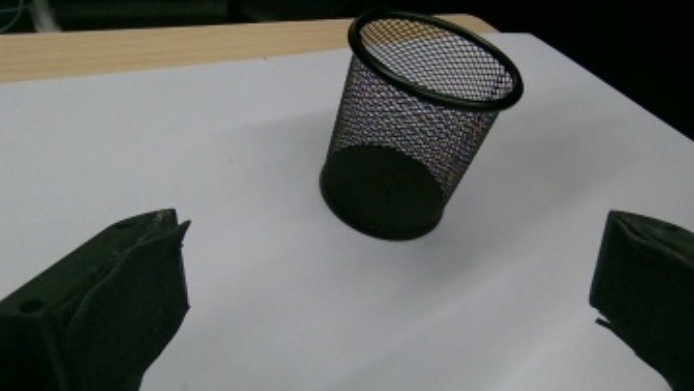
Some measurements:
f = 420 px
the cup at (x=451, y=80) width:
7.9 cm
